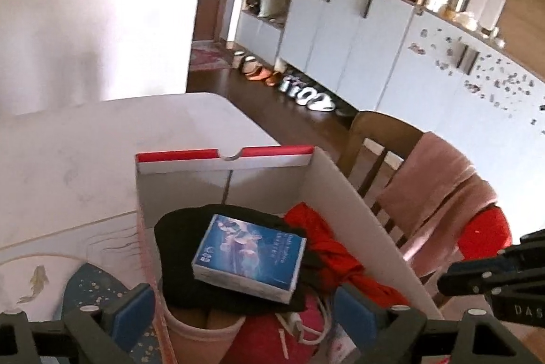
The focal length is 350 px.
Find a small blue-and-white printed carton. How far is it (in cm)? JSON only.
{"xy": [249, 259], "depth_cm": 25.7}
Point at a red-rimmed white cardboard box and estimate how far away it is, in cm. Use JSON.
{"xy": [367, 221], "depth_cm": 33.2}
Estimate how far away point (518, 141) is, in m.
1.339
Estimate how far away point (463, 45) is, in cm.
144.0
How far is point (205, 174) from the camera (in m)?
0.376
